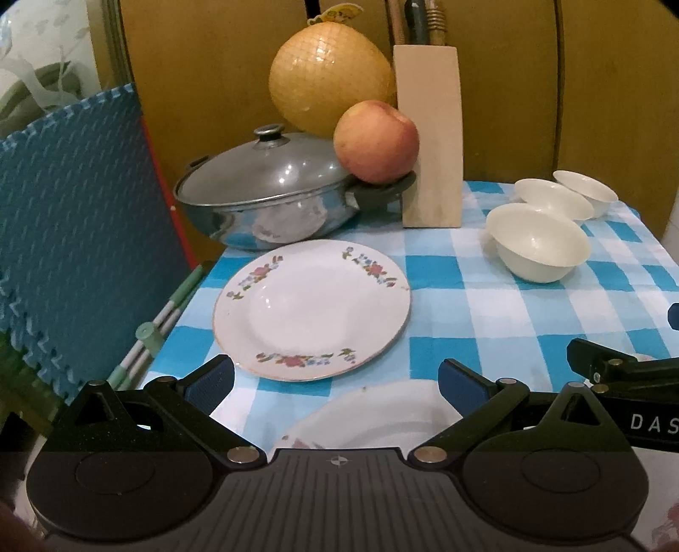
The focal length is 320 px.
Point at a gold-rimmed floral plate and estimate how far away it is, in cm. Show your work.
Location: (312, 309)
Edge pixels: (213, 332), (409, 288)
Span in pixels = √((409 − 213)² + (332 − 288)²) = 201 px
Real span ≈ 16.9 cm
Distance = focal length × real span ÷ span in pixels = 320 × 16.9 ÷ 201 = 26.9 cm
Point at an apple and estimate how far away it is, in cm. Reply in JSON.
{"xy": [376, 140], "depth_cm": 24.9}
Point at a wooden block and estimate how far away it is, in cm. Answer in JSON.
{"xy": [427, 75], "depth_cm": 27.7}
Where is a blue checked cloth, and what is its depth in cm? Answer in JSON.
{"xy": [472, 313], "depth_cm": 25.4}
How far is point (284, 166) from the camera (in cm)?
33.7
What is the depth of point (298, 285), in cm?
29.8
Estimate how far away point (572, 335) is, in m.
0.22
